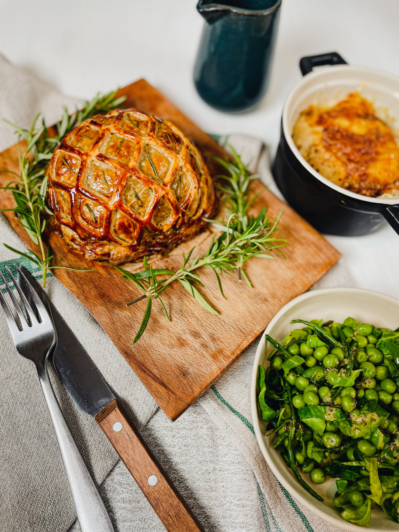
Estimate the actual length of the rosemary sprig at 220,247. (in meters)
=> 0.146
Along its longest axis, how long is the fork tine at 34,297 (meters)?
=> 0.054
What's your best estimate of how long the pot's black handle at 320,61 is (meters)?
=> 0.039
